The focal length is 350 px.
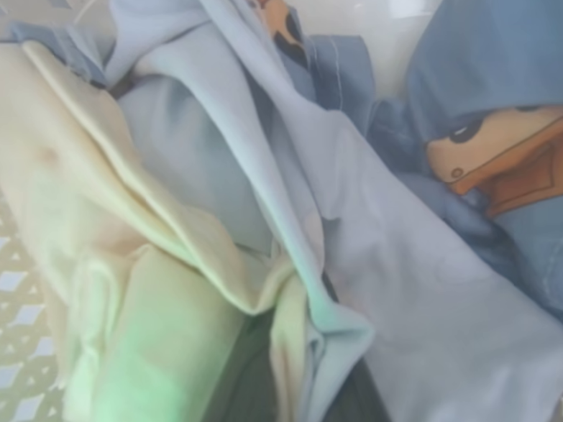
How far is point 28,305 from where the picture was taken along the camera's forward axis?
0.137 metres

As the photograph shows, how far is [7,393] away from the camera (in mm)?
125

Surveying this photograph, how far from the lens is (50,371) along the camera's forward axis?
136mm

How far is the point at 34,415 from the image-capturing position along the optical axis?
12.9cm
